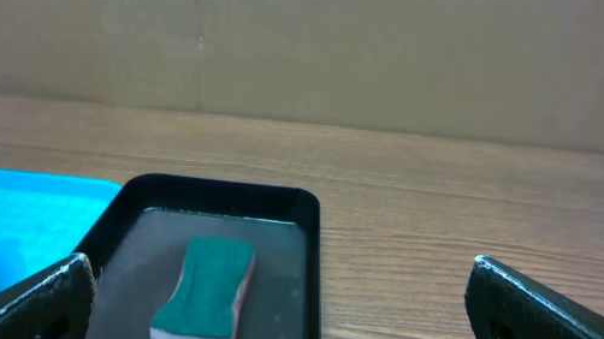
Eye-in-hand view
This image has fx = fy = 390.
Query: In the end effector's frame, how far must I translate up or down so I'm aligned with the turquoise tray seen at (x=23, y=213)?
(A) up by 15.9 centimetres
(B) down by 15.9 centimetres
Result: (B)
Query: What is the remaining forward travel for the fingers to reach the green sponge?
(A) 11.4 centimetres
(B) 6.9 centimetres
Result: (A)
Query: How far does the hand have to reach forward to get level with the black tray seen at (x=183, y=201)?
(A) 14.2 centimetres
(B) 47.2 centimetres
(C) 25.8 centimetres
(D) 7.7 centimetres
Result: (C)
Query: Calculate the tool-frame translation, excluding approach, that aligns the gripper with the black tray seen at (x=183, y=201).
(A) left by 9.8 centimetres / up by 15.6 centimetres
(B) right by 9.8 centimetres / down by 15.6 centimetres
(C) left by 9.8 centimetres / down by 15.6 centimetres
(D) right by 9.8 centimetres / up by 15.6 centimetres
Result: (C)
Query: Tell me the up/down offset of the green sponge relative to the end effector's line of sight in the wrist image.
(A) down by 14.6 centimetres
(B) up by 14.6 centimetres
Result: (A)
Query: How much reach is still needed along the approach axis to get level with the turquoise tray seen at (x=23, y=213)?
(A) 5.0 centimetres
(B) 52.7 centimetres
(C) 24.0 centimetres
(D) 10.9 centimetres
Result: (C)
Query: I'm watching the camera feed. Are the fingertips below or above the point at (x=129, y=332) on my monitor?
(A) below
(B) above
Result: (B)
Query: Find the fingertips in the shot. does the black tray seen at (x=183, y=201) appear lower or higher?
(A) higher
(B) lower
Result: (A)
